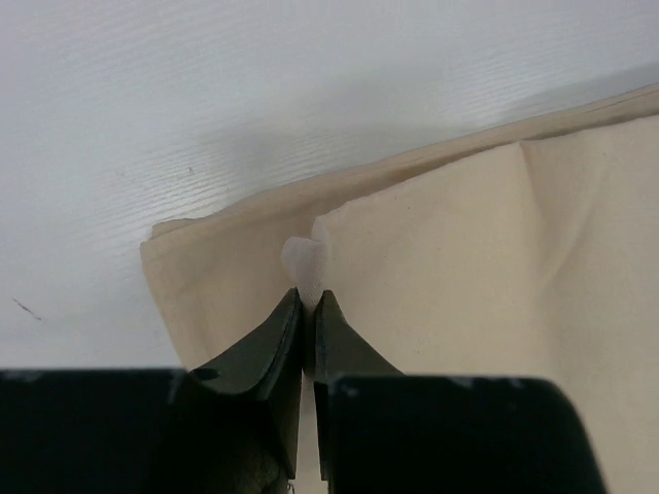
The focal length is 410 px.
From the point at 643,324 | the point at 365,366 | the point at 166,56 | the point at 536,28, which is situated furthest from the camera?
the point at 643,324

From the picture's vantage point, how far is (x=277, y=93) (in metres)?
0.216

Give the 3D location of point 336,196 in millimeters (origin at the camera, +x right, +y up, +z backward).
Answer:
(5, 32, -230)

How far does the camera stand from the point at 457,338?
0.245 metres

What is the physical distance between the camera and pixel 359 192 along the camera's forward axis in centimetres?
23.2

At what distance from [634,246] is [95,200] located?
12.53 inches

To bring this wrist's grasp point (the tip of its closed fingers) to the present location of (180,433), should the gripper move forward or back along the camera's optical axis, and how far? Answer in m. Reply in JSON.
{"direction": "back", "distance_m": 0.118}

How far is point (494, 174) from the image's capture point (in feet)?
0.768

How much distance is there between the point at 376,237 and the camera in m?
0.228

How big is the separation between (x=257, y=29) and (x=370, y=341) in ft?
0.593

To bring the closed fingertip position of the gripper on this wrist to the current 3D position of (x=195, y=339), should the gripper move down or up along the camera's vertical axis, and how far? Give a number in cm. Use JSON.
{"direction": "down", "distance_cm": 3.3}

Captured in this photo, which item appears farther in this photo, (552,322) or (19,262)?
(552,322)

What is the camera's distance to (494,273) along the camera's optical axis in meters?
0.243

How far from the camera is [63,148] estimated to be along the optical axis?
0.667 feet

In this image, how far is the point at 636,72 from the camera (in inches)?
9.84

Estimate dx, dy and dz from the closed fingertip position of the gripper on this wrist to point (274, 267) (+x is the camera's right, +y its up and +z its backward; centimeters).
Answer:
(-2.5, 0.8, -8.2)

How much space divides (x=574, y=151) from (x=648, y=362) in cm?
15.3

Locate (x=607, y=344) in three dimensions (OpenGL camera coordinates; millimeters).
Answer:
(182, -60, -261)

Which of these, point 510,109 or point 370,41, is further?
point 510,109

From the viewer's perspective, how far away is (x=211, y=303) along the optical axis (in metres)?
0.229

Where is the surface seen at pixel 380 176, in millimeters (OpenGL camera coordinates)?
(30, 43, -232)

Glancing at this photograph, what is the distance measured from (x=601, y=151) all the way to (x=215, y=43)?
0.752ft

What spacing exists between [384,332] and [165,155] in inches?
6.13

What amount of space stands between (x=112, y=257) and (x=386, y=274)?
5.92 inches

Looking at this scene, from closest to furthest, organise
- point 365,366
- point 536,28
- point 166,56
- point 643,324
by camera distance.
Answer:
point 365,366, point 166,56, point 536,28, point 643,324

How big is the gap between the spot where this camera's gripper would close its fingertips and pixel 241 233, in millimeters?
92

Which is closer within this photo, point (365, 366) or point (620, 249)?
point (365, 366)
